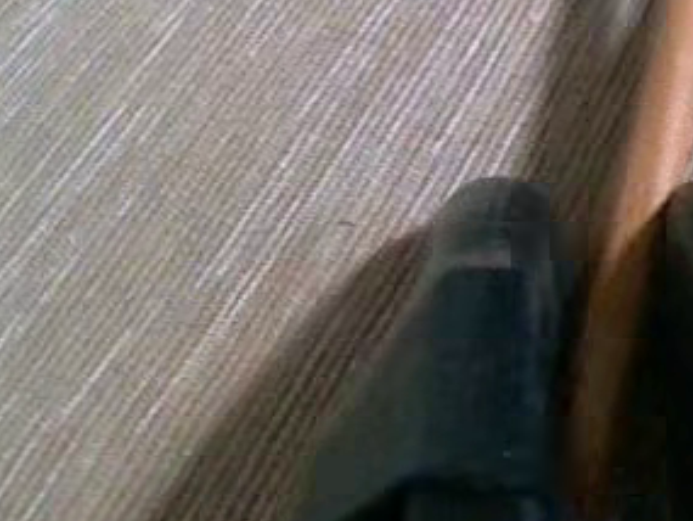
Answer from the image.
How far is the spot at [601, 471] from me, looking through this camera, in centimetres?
9.2 cm
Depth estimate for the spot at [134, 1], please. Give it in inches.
5.6 in
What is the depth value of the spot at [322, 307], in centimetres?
11.6 cm
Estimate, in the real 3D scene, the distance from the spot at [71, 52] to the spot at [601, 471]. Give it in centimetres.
9.3 cm
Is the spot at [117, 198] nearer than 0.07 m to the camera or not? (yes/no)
no
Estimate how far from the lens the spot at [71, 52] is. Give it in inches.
5.6 in
